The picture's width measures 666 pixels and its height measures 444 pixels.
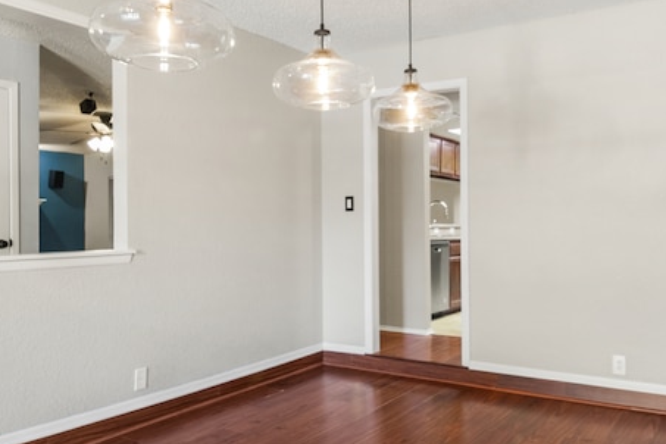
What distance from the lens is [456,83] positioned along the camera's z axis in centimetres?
430

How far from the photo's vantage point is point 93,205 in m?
9.20

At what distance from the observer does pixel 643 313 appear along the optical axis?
361 cm

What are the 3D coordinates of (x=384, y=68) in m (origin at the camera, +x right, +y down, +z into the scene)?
(0.43, -1.27, 4.67)

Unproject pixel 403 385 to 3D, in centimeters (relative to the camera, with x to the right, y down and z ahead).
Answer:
(53, 123, 419)

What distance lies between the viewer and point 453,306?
22.3ft

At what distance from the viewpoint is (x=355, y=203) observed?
483 cm

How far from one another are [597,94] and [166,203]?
2.96 meters

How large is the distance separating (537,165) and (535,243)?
1.83ft

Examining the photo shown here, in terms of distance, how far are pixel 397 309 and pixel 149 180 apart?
301cm

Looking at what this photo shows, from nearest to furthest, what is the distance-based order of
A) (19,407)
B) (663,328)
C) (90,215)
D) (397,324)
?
(19,407)
(663,328)
(397,324)
(90,215)

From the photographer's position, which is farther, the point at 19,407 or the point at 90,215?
the point at 90,215

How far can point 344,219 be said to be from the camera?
4894 mm

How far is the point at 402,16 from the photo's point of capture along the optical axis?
395 cm

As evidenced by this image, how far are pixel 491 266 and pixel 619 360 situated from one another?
1042 millimetres

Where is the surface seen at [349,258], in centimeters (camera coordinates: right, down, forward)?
(14, 31, 486)

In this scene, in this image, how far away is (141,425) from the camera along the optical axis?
339cm

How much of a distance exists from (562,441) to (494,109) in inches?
91.4

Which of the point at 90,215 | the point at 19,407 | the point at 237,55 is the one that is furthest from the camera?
the point at 90,215

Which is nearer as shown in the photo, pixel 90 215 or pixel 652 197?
pixel 652 197

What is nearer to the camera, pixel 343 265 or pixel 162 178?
pixel 162 178

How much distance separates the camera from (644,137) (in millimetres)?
3622

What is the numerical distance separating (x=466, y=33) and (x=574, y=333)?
2.33 metres
